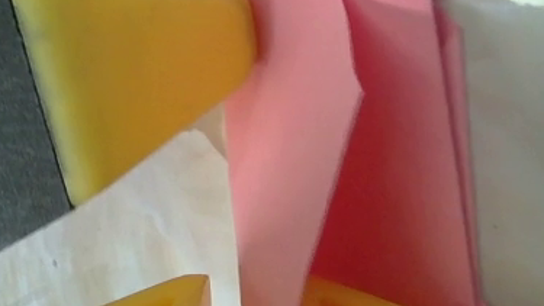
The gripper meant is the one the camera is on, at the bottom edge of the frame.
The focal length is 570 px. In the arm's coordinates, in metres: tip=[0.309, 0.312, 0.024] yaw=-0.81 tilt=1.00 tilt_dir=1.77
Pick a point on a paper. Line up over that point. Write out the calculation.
Paper: at (318, 22)
Spot straight below the gripper: (249, 301)
Gap right in the picture ~ 0.010 m
Gap up in the picture ~ 0.045 m
Picture right, in the arm's axes = (cos(yaw), sin(yaw)) = (cos(-0.81), sin(-0.81)) = (0.689, -0.724)
Picture up, in the arm's axes = (-sin(yaw), cos(yaw)) = (0.724, 0.689)
Move = gap right * picture right + gap up * picture up = 0.010 * (0.689, -0.724) + 0.045 * (0.724, 0.689) = (0.039, 0.024) m
Goal = tip + move = (0.309, 0.312) + (0.039, 0.024) = (0.348, 0.336) m
Distance to move = sqrt(0.039**2 + 0.024**2) = 0.046 m
Already lined up (within 0.02 m)? 0.046 >= 0.02, so no
